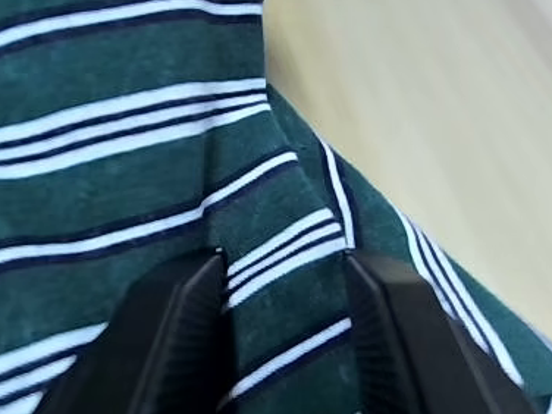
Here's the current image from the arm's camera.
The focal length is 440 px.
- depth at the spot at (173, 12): 0.11 m
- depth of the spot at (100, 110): 0.10 m
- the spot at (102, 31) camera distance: 0.11 m
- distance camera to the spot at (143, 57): 0.11 m
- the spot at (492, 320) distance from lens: 0.11 m
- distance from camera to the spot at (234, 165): 0.11 m
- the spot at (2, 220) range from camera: 0.09 m
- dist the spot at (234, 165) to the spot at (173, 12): 0.04 m
